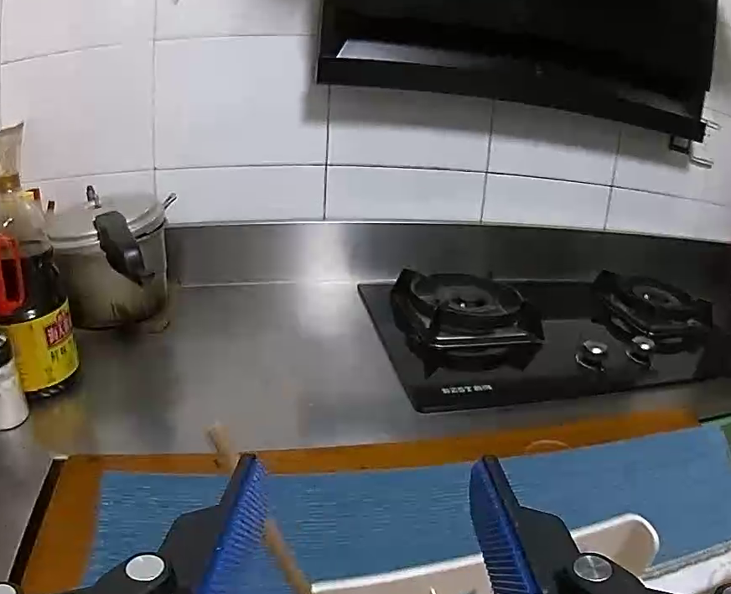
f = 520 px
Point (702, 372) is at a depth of 75.8cm.
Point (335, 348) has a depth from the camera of 76.9cm.
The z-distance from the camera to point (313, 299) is 93.2cm.
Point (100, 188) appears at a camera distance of 88.5cm.
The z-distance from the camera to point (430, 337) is 78.1cm.
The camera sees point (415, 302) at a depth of 83.9cm.
